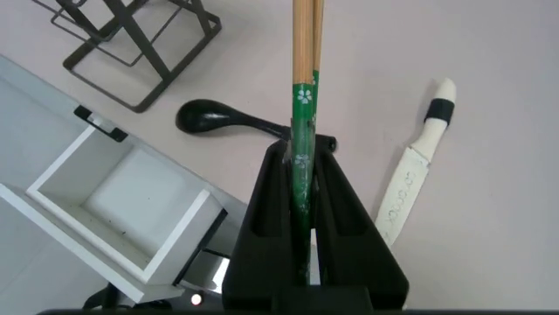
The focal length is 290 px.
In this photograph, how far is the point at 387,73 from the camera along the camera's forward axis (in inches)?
12.95

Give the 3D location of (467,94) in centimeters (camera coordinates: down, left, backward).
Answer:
(-7.1, -21.6, -31.8)

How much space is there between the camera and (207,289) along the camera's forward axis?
0.735m

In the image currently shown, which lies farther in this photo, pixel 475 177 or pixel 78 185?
pixel 78 185

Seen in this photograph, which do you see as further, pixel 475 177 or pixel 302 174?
pixel 475 177

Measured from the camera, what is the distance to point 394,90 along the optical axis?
0.319 meters

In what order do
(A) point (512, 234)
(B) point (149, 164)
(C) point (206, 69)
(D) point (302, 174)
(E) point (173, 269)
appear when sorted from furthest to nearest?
(B) point (149, 164)
(E) point (173, 269)
(C) point (206, 69)
(A) point (512, 234)
(D) point (302, 174)

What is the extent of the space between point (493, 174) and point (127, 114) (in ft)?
1.262

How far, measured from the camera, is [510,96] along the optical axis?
31.8 cm

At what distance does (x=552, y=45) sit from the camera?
0.350m

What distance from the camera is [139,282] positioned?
19.40 inches

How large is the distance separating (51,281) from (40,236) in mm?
166

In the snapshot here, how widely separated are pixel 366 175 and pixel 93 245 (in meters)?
0.514

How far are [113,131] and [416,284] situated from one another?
44.8cm

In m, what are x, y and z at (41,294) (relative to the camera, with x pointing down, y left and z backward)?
(0.463, 0.798, -0.956)

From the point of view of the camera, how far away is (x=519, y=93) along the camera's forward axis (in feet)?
1.051

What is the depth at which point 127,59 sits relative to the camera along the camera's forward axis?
33.3 centimetres

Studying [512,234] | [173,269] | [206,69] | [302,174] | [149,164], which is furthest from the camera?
[149,164]

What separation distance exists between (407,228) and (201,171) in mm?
201

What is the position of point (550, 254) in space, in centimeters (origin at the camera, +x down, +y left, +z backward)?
(8.6, -24.5, -25.1)

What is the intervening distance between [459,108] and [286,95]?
0.192 metres

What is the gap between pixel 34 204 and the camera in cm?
54.2

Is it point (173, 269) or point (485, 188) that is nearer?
point (485, 188)
